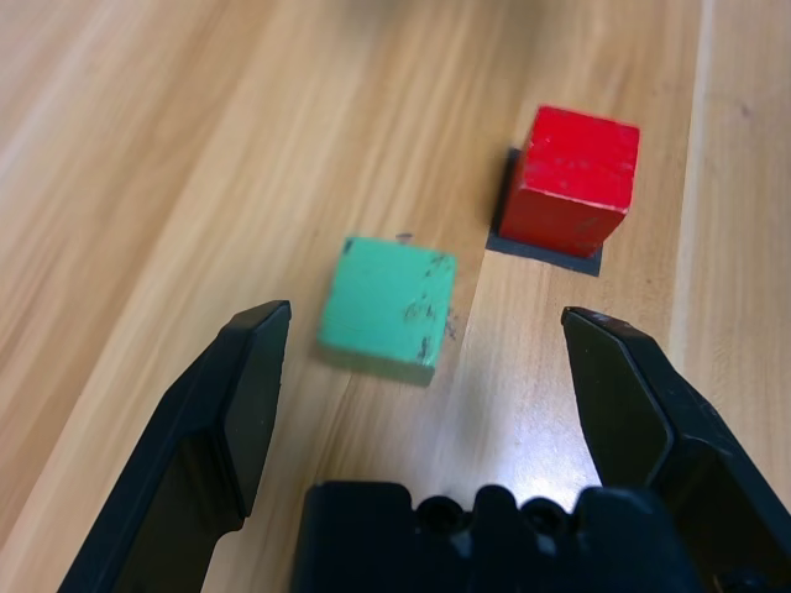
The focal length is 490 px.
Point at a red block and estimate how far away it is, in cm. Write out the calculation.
Position in the image: (570, 198)
Edges: (556, 249), (590, 116)
Apparent span = sqrt((590 - 556)**2 + (249 - 116)**2) = 137 px
True span ~ 5.1 cm
Distance from the camera = focal length * true span / apparent span = 490 * 5.1 / 137 = 18.2 cm
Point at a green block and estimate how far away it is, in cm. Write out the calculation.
Position in the image: (388, 305)
Edges: (372, 372), (402, 244)
Apparent span = sqrt((402 - 372)**2 + (372 - 244)**2) = 131 px
True span ~ 4.4 cm
Distance from the camera = focal length * true span / apparent span = 490 * 4.4 / 131 = 16.5 cm
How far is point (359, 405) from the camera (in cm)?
18.2
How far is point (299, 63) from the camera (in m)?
0.24
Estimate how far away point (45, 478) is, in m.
0.17
